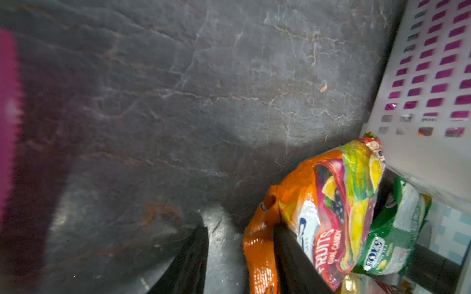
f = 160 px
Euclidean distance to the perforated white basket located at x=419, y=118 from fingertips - 15.6 cm
